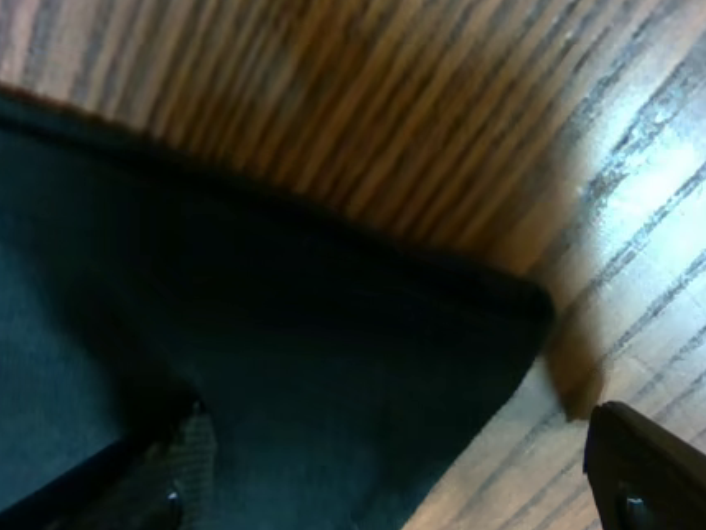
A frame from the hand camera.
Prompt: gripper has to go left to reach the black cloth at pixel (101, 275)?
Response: Yes

